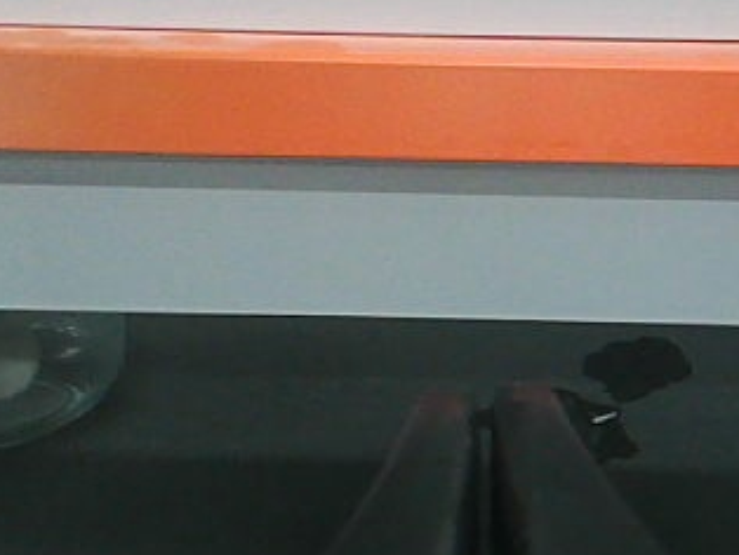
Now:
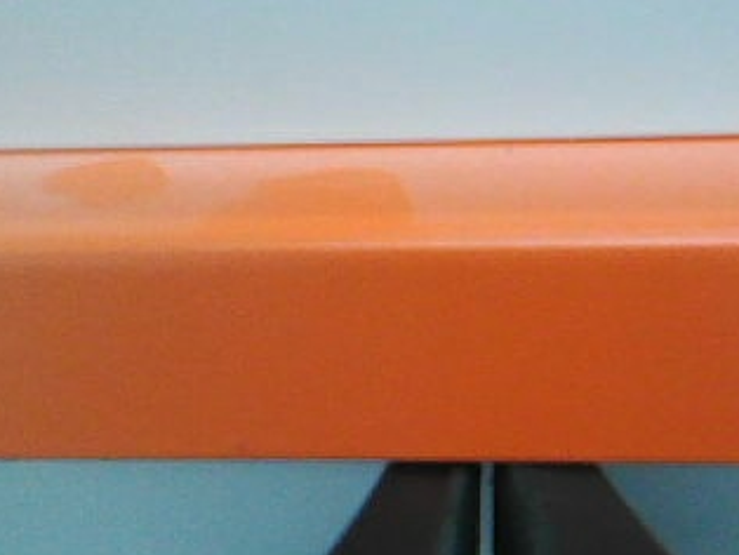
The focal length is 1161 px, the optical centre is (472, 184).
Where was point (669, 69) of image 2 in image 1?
[459, 3]
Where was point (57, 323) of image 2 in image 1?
[186, 84]
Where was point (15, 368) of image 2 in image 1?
[164, 105]
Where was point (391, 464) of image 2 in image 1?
on the gripper
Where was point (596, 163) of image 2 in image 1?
[425, 41]
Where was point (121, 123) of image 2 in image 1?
[205, 18]
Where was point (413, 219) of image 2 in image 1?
[344, 48]
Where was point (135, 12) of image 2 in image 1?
out of view
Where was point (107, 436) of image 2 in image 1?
[202, 138]
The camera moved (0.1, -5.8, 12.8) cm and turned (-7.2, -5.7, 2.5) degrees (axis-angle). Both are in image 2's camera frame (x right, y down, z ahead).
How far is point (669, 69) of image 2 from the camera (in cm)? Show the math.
Match in image 1: (459, 3)
Lens distortion: small
Corrected for the turn = (459, 3) rotated by (7.2, 5.7, -2.5) degrees = (565, -153)
Parallax in y = -153 − 69 = -222 px
Pixels from centre = -153 − 184 = -337 px
Depth = (focal length × move down − pixels from centre × move ahead) ÷ parallax = (1161 × (-5.8) − (-337) × 12.8) ÷ (-222) = (-6733.8 − (-4313.6)) ÷ (-222) = -2420.2 ÷ (-222) = 10.9 cm
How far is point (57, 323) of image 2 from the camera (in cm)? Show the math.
Match in image 1: (186, 84)
Lens distortion: small
Corrected for the turn = (186, 84) rotated by (7.2, 5.7, -2.5) degrees = (295, -52)
Parallax in y = -52 − 323 = -375 px
Pixels from centre = -52 − 184 = -236 px
Depth = (focal length × move down − pixels from centre × move ahead) ÷ parallax = (1161 × (-5.8) − (-236) × 12.8) ÷ (-375) = (-6733.8 − (-3020.8)) ÷ (-375) = -3713 ÷ (-375) = 9.9 cm
